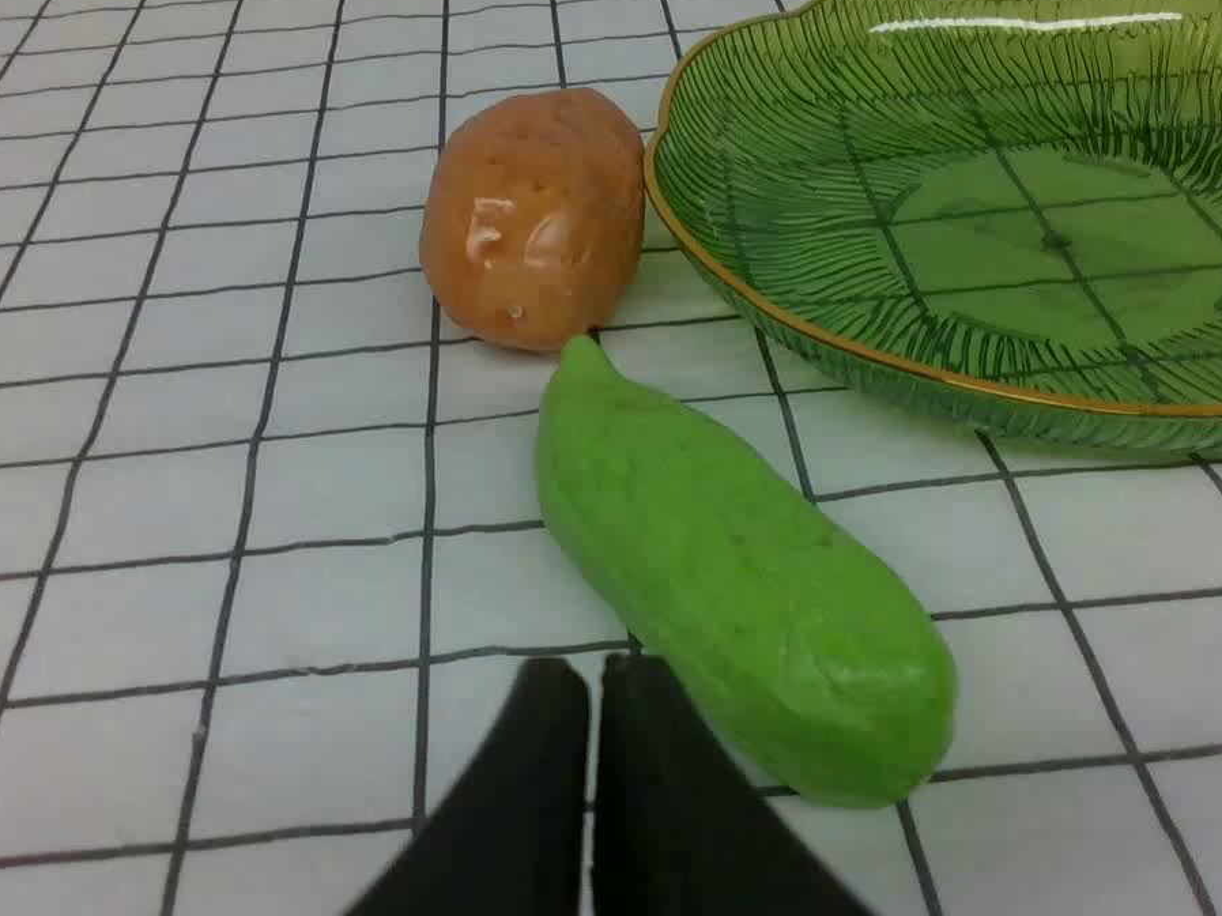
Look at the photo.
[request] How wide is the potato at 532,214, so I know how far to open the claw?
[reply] 6.1 cm or so.
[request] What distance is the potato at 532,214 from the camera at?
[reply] It's 32.2 cm away.
